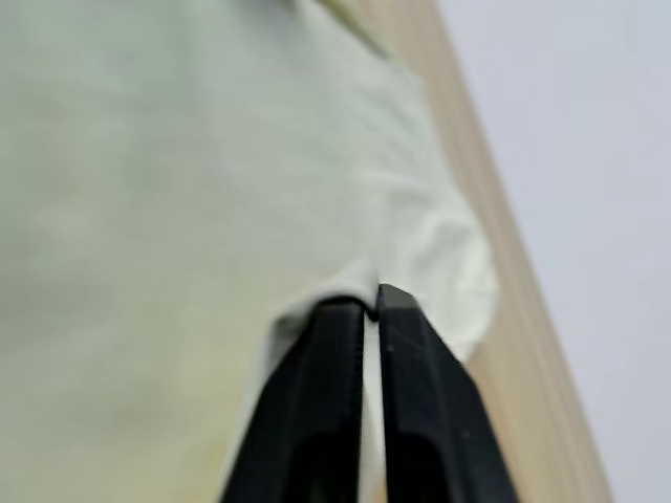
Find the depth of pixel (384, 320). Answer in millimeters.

Approximately 70 mm.

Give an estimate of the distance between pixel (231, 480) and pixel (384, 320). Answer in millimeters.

Best guess: 40 mm.

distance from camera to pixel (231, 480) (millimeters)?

Depth: 51 mm.

